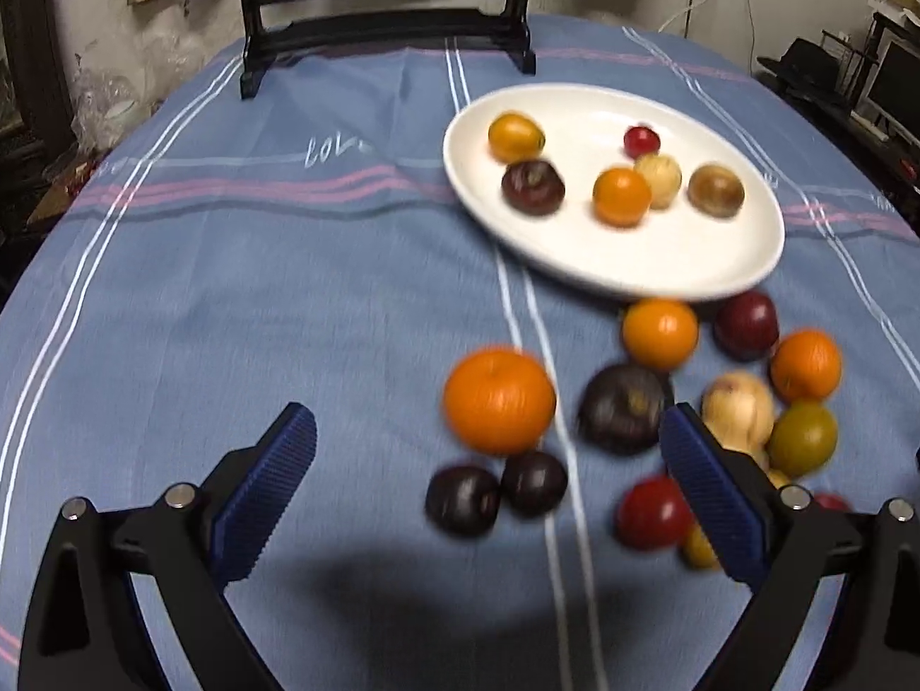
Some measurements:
Which direction, left or right as seen in the image, should the yellow-green fruit near (805,432) be nudged to get it closer to the glossy round orange near (499,397)?

left

Would a person facing the camera need to reach to their left to get the white plate near (684,253)?

yes

In pixel coordinates, is x of the glossy round orange near (499,397) minus x of the yellow-green fruit near (805,432) negative or positive?

negative

Would a gripper nudging the blue cloth near (272,250) straight to the image's vertical midline push it right or left?

right

